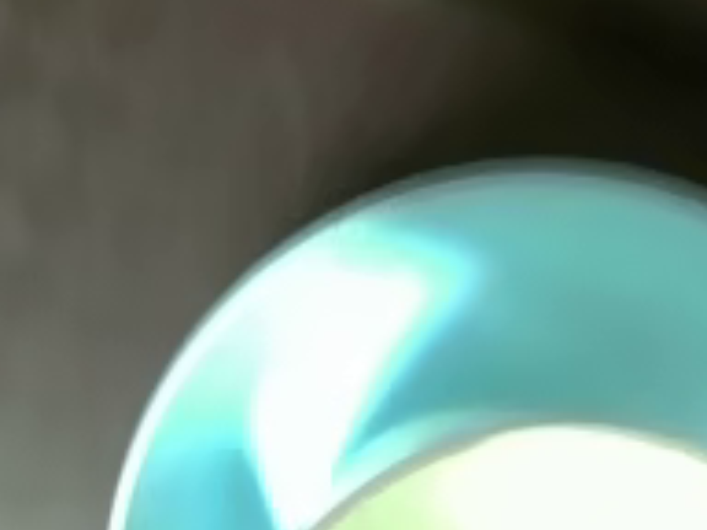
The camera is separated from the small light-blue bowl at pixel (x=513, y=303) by 18.4 centimetres.
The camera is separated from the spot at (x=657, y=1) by 22.0 centimetres.
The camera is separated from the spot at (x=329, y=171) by 21.7 centimetres.
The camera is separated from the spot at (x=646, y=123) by 22.0 centimetres.
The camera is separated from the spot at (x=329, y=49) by 21.7 centimetres.
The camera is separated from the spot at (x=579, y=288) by 18.1 centimetres.
